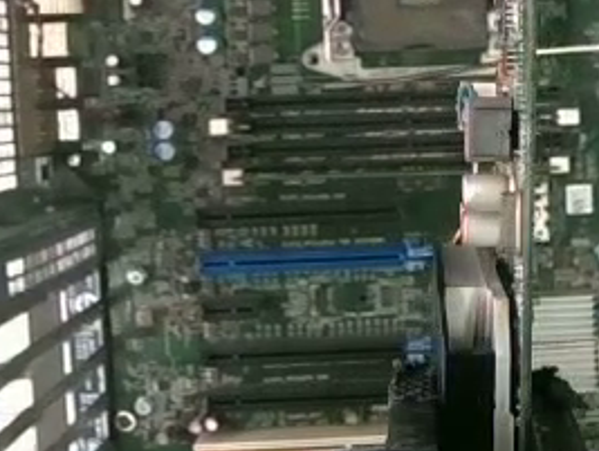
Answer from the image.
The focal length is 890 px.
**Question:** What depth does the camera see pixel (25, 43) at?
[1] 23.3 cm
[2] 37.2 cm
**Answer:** [2]

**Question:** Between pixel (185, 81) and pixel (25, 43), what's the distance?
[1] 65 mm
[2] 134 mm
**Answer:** [1]

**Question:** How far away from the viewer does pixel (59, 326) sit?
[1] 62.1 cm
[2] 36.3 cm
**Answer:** [2]

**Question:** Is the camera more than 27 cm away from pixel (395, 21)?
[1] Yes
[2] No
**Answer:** [1]

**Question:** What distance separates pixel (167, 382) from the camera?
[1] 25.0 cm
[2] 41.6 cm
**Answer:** [2]

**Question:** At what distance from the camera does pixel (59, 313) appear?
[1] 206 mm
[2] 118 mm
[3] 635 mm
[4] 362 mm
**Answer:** [4]

